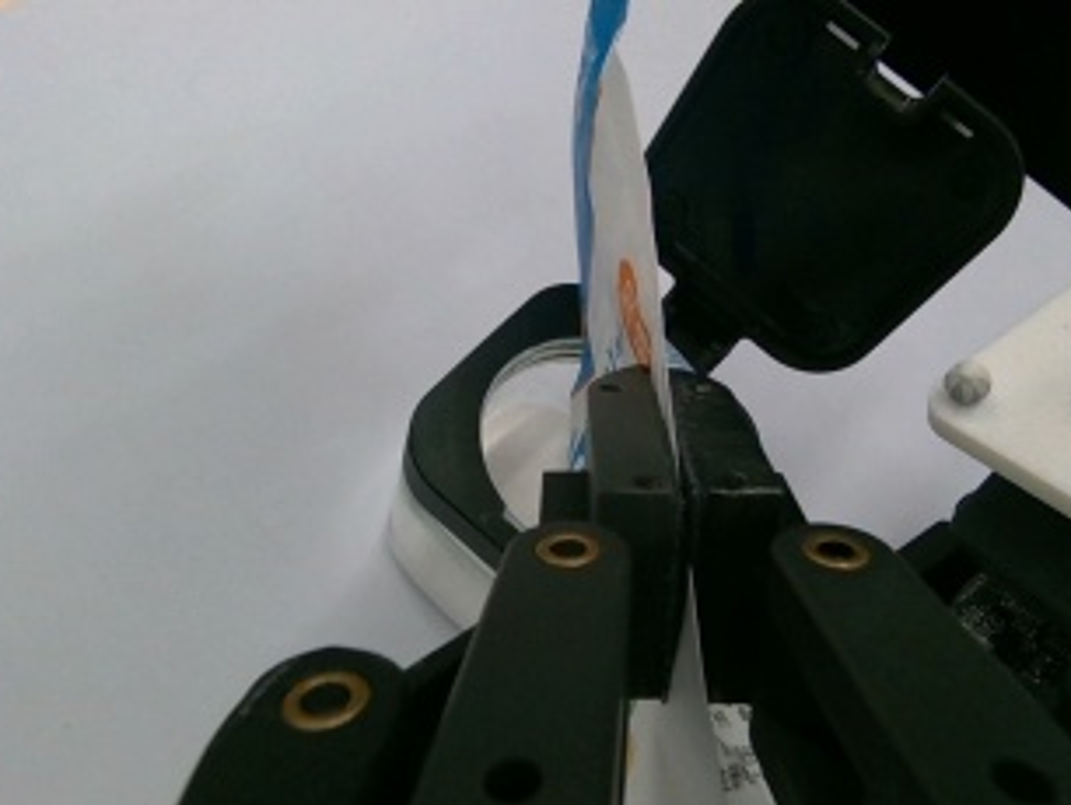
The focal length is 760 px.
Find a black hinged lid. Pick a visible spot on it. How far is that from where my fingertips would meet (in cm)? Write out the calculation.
Where the fingertips would meet: at (645, 433), depth ≈ 11.2 cm
Black hinged lid: at (838, 183), depth ≈ 16.7 cm
Forward = object depth - fingertip depth = 16.7 - 11.2 = 5.5 cm
Right of the fingertips ≈ 4.7 cm
Down from the fingertips ≈ -5.4 cm
Straight-line distance = √(forward² + right² + down²) = √(5.5² + 4.7² + (-5.4)²) = 9.0 cm
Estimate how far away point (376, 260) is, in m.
0.281
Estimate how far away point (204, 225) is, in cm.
26.7
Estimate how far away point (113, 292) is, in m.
0.247
